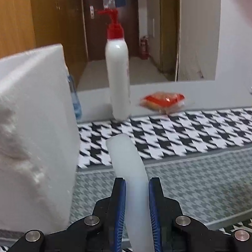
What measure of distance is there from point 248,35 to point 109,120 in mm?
1344

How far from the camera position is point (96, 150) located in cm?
29.6

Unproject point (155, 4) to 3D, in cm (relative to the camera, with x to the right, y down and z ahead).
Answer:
(42.9, -188.7, 254.6)

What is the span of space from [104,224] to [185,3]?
197.1 cm

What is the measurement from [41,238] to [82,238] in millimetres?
18

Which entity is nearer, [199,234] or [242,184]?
[199,234]

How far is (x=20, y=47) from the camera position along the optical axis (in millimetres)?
1148

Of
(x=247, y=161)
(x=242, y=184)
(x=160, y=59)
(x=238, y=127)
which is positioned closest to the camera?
(x=242, y=184)

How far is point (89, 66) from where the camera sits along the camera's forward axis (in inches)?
134.37

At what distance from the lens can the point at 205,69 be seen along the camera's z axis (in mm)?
1430

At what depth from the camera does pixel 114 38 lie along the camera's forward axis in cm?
29.6

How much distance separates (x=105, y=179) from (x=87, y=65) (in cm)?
344.6

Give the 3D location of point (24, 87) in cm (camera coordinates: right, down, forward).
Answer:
(-7.4, -2.9, 12.5)

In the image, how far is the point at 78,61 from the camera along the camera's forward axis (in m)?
2.714

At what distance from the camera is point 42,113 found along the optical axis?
15.7 centimetres

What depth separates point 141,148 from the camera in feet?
0.953

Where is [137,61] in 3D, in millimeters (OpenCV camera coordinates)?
(213, -1212, 3465)

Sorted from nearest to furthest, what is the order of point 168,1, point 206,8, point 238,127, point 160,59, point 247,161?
1. point 247,161
2. point 238,127
3. point 206,8
4. point 168,1
5. point 160,59

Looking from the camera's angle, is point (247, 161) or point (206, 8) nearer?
point (247, 161)

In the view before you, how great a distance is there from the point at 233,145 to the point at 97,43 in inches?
144.43

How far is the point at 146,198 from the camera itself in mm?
121

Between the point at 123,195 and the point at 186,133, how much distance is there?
23.5cm

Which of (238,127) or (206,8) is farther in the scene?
(206,8)
